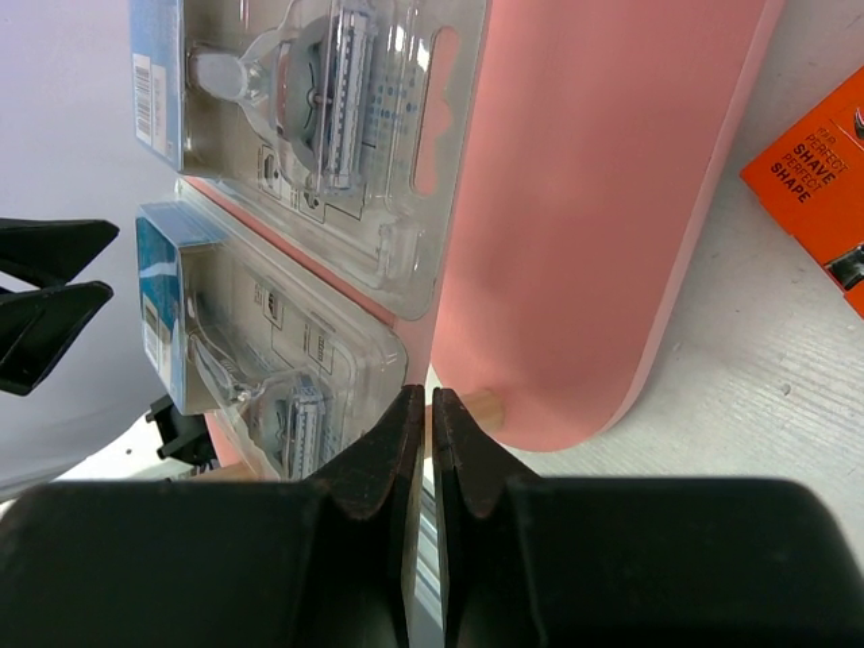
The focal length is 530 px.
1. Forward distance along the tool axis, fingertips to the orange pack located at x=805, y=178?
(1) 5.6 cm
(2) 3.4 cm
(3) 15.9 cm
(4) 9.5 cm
(4) 9.5 cm
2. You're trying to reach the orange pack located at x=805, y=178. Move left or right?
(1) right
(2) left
(1) right
